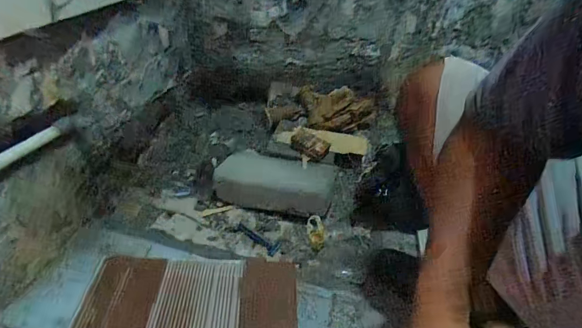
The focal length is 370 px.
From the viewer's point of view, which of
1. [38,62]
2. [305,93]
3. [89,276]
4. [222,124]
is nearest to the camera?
[38,62]

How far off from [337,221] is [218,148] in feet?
1.441

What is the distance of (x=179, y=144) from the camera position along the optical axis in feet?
3.597

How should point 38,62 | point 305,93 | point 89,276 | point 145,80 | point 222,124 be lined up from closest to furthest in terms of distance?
point 38,62, point 89,276, point 145,80, point 222,124, point 305,93

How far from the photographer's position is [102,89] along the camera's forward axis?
80.1 centimetres

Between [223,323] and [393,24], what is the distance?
1.062 meters

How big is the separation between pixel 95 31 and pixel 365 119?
789 mm

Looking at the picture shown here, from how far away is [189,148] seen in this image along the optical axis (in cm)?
110.8

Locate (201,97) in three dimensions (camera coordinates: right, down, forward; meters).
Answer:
(-0.288, -0.211, 1.174)

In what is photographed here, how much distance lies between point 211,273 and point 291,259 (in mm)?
175

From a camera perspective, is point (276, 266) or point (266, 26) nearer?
point (276, 266)

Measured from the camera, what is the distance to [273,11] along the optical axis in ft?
3.711

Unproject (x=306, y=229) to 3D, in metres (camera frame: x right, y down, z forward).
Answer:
(0.037, 0.160, 0.881)

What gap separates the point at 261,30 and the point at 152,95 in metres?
0.415

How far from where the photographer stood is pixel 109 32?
795 mm

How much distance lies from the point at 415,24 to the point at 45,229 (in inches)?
47.43

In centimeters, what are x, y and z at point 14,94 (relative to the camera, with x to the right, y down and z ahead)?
(-46.5, -11.6, 60.2)

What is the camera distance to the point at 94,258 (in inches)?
29.23

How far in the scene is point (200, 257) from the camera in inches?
30.53

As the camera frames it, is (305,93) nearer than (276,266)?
No

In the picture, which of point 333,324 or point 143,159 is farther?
point 143,159

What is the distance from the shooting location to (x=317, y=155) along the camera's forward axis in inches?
41.48

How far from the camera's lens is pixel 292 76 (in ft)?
4.402
